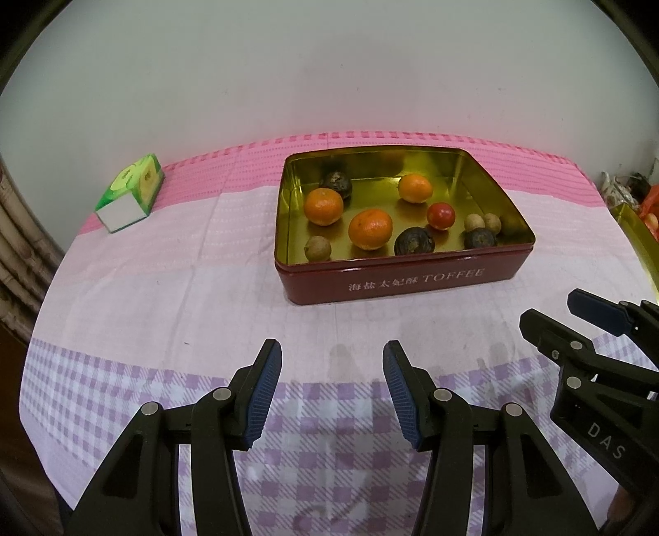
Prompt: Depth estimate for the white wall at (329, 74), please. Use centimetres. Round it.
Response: About 31 cm.

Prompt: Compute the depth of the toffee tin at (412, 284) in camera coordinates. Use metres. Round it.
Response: I'd estimate 0.20 m.

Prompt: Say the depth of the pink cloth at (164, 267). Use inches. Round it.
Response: Roughly 10 in from the viewpoint.

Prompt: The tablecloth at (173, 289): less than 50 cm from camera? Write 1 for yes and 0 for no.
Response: 1

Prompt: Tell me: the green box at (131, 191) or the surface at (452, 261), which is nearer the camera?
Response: Looks like the surface at (452, 261).

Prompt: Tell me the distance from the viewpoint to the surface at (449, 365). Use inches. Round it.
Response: The depth is 7 in.

